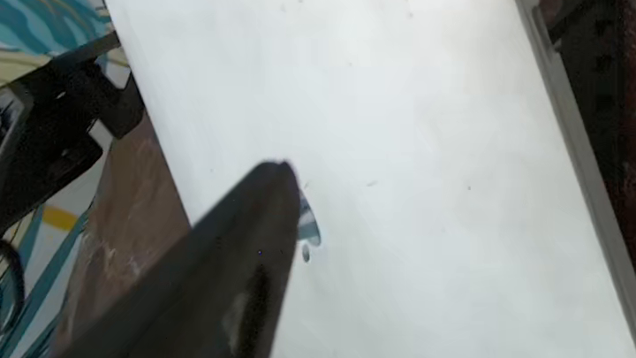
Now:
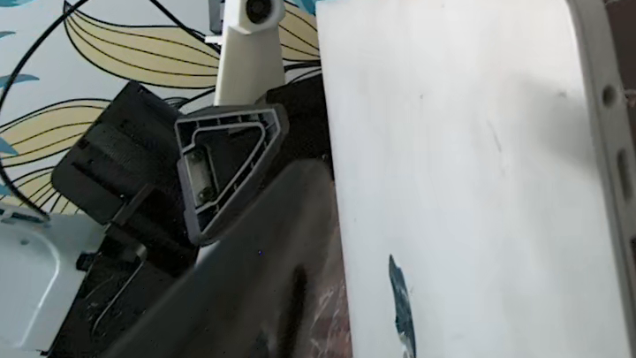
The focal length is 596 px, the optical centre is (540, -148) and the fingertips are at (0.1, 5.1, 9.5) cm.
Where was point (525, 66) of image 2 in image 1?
out of view
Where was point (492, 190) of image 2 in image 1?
[401, 35]
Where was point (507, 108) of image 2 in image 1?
out of view
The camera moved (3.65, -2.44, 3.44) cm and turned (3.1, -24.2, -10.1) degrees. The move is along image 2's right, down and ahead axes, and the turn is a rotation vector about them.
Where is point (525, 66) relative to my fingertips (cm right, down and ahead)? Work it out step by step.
Match in image 1: out of view, so can't triangulate
Depth by eye ≈ 11.7 cm
Right of the camera ≈ -0.3 cm
Down from the camera ≈ 3.9 cm
From the fingertips = (right, down, depth) - fingertips = (-0.3, 3.9, 11.7) - (0.1, 5.1, 9.5) = (-0.4, -1.2, 2.2) cm
Between the fingers? no
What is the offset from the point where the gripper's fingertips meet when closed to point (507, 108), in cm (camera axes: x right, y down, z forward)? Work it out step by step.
Match in image 1: out of view, so can't triangulate
Depth by eye ≈ 12.4 cm
Right of the camera ≈ -0.7 cm
Down from the camera ≈ 5.0 cm
From the fingertips = (right, down, depth) - fingertips = (-0.7, 5.0, 12.4) - (0.1, 5.1, 9.5) = (-0.8, -0.1, 2.9) cm
Between the fingers? no
